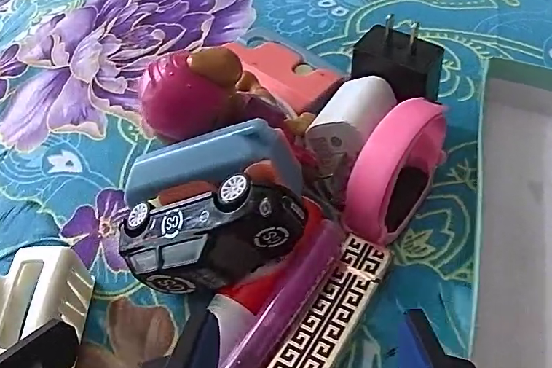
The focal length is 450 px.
I'd like to know the width of the black toy car.
(A) 11 mm
(B) 19 mm
(C) 6 mm
(D) 33 mm
Answer: D
